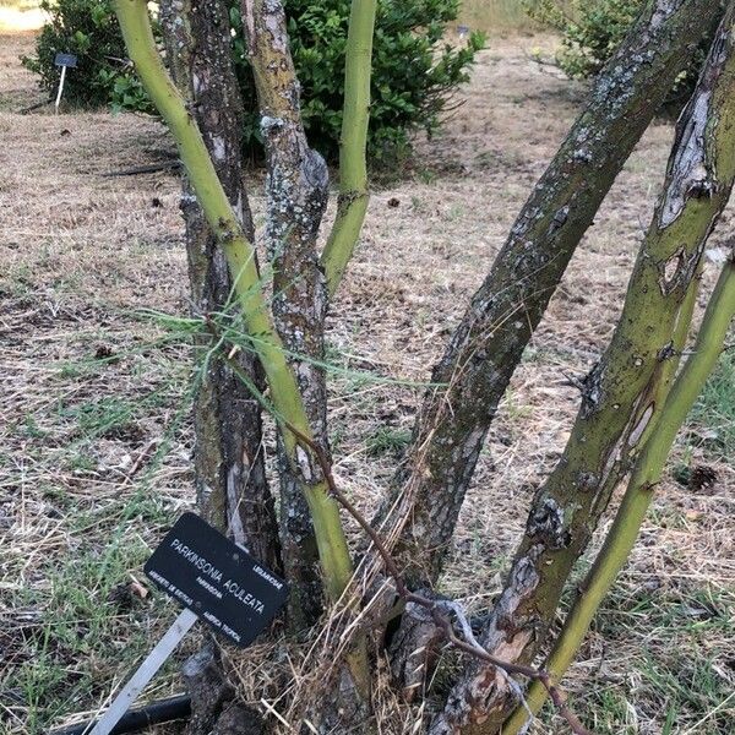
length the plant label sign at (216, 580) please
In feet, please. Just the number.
0.4
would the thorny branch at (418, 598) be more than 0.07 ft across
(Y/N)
N
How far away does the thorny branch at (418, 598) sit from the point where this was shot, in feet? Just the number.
4.4
